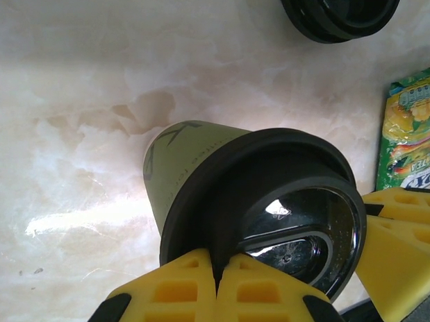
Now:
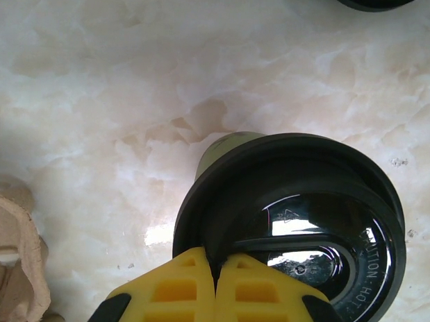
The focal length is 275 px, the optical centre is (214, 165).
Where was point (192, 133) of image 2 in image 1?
[134, 124]
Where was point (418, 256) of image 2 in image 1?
hidden
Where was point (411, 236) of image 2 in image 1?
hidden
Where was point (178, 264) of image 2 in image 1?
on the gripper
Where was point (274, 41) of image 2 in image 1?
[231, 45]
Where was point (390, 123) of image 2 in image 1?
hidden
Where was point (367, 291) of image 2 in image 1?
moved
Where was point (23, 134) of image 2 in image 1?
out of view
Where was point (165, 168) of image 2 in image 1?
[98, 159]
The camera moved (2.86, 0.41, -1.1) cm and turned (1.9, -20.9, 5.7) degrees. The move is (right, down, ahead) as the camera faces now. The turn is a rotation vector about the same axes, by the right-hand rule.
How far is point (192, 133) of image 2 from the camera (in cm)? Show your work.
Same point in image 1: (134, 124)
Lens distortion: small
With the camera's turn undone = (134, 124) rotated by (-1.9, 20.9, -5.7) degrees = (233, 138)
Disparity in x = 233 − 192 = 41 px
Pixels from centre = 233 − 214 = 19 px
Depth = (focal length × move right − pixels from centre × move ahead) ÷ disparity = (275 × 2.86 − 19 × (-1.1)) ÷ 41 = (786.5 − (-20.9)) ÷ 41 = 807.4 ÷ 41 = 19.7 cm
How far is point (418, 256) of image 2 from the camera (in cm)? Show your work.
Same point in image 1: hidden, so can't triangulate
Depth ≈ 24.8 cm
